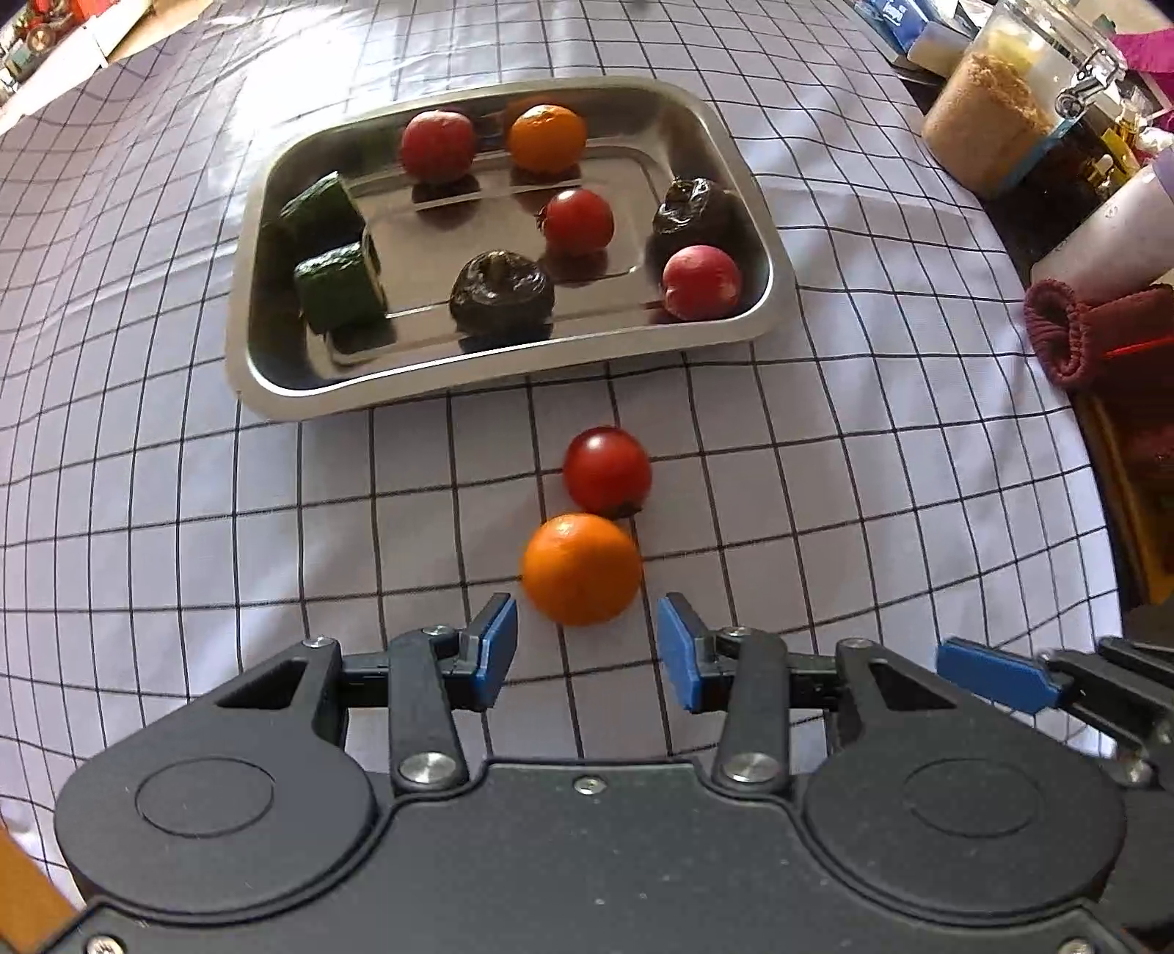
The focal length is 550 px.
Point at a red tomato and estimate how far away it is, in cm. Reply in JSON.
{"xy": [605, 465], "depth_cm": 20.3}
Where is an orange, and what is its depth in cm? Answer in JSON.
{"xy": [580, 564], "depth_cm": 18.8}
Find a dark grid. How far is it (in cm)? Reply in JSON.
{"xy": [866, 428], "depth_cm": 24.7}
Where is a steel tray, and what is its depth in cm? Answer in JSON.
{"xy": [650, 130], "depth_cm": 27.3}
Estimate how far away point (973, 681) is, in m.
0.15
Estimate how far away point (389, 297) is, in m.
0.24
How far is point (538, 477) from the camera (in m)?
0.23
